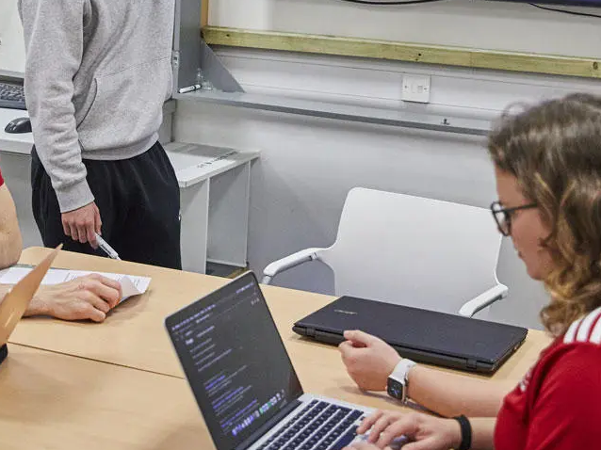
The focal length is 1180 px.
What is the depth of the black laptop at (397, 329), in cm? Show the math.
Edges: (307, 314), (511, 354)
Actual span ≈ 35.1 cm
Span in pixels = √((511 - 307)² + (354 - 314)²) = 208 px
Depth = focal length × actual span / span in pixels = 1180 × 35.1 / 208 = 199.1 cm
